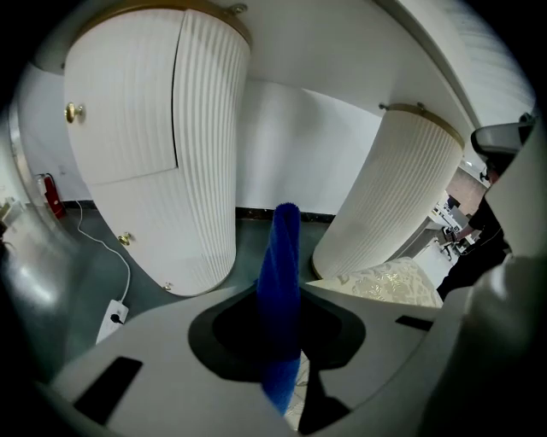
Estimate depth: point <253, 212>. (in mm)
808mm

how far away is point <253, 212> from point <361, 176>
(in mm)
612mm

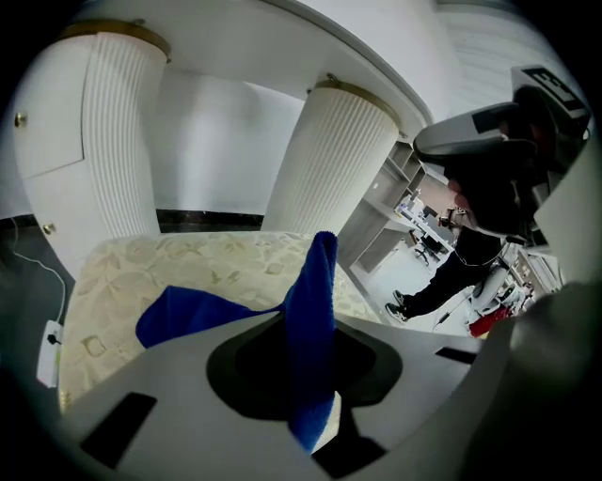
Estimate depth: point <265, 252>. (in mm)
170mm

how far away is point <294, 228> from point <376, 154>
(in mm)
307mm

